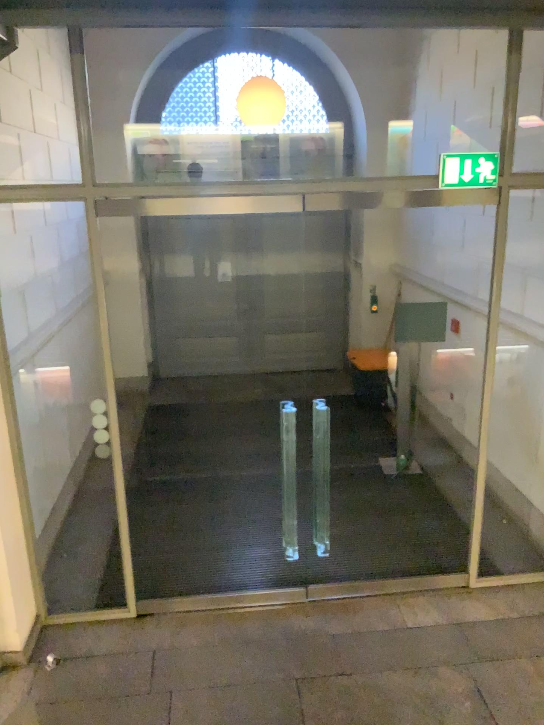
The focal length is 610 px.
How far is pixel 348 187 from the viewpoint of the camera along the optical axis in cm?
381

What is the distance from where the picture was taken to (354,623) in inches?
166

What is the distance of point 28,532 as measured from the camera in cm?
402

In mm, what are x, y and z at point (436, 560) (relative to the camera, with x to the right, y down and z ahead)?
(1316, 1640, 4836)

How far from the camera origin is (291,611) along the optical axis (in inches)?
171

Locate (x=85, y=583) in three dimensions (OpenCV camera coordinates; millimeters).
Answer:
(-1396, 1720, 4570)

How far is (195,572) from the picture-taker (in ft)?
15.6

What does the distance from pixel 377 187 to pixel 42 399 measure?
10.2ft

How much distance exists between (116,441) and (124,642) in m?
1.36

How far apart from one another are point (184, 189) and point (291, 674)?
3.07 m

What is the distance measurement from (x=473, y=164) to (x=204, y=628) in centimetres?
353

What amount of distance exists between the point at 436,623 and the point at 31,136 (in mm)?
4722

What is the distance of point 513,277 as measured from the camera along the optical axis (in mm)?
4328

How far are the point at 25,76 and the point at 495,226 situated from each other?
3.68 m

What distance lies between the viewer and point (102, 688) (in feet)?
12.1

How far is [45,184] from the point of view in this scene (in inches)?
145

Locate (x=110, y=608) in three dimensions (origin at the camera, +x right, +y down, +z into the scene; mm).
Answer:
(-1145, 1817, 4344)

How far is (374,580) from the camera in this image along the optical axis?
4.65 m
